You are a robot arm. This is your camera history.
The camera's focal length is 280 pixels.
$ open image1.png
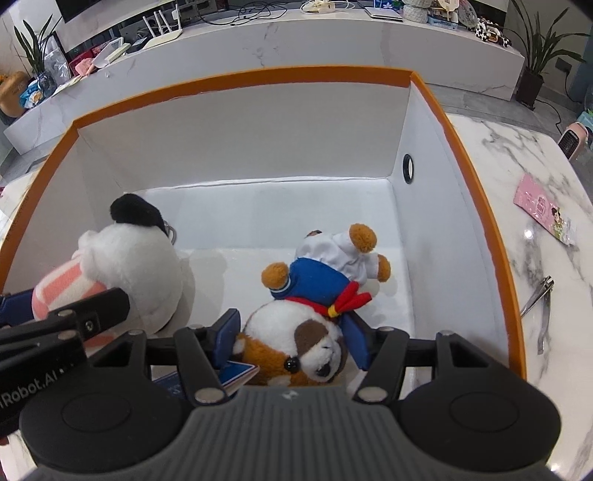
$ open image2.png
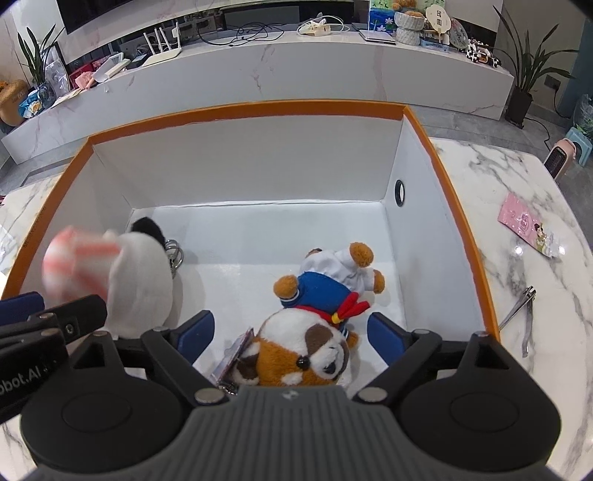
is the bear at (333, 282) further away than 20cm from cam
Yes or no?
no
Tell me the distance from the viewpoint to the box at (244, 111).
About 19.1cm from the camera.
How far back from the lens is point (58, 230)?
Roughly 17.1cm.
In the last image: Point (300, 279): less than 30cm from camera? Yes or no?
yes
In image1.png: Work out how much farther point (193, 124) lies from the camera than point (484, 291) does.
9.8cm, approximately.
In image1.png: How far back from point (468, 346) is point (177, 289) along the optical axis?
Depth difference is 9.7cm.
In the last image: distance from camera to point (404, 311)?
It's about 21.0cm away.
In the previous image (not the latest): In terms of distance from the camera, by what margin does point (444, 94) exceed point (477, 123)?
My estimate is 71.5cm.
